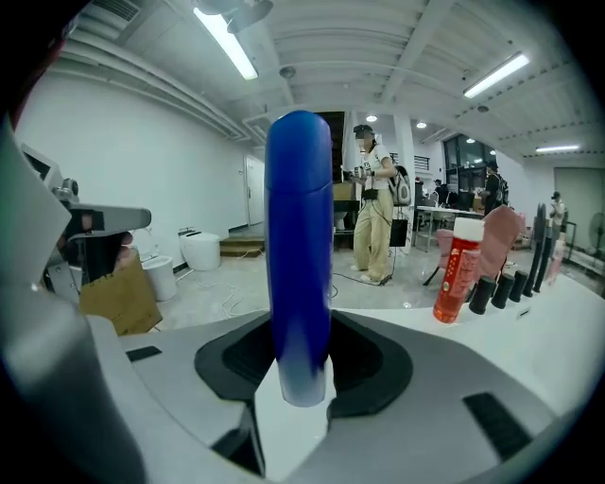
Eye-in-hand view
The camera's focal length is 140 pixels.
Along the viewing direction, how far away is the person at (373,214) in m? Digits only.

1.32

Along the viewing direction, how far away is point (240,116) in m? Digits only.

2.44

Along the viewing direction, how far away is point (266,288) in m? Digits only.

1.40

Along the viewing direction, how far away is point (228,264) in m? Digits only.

2.04

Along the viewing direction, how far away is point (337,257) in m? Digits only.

2.18

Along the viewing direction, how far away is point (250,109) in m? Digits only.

2.22

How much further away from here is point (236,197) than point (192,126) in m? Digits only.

1.64

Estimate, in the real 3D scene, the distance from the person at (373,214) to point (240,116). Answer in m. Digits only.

3.43

